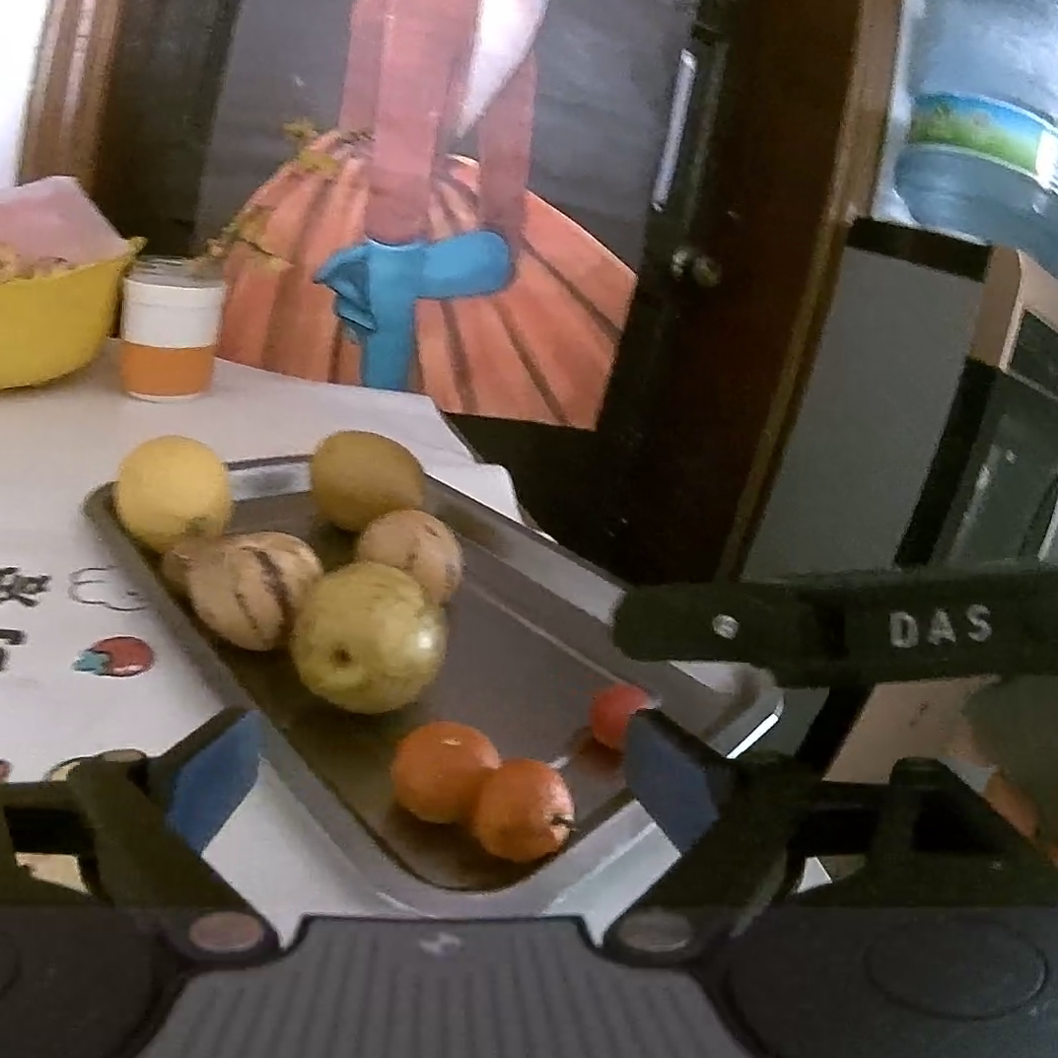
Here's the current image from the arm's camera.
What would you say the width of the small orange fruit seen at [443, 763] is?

28 mm

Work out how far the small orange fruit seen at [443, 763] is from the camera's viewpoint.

207 mm

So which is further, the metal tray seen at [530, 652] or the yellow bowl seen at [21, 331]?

The yellow bowl

